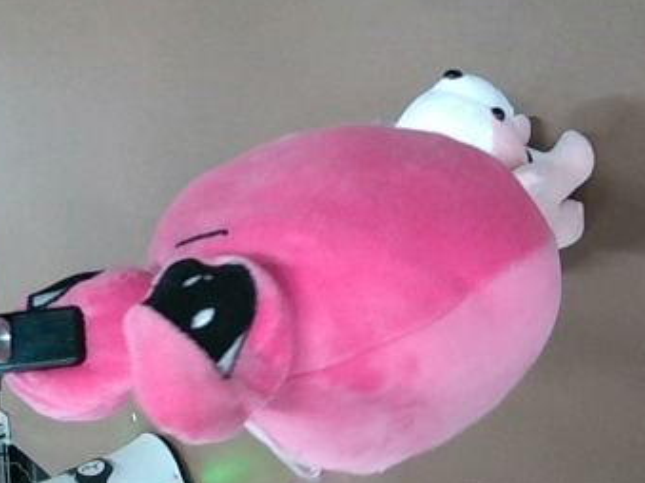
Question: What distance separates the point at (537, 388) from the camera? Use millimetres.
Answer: 653mm

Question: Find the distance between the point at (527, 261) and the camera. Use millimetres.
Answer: 253mm

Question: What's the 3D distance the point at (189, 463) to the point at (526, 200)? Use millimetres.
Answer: 939mm

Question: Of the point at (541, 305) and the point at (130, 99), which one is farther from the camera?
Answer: the point at (130, 99)

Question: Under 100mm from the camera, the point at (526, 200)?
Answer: no

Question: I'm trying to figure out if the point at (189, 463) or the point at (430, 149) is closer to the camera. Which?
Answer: the point at (430, 149)

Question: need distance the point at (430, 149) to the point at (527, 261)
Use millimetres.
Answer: 55mm

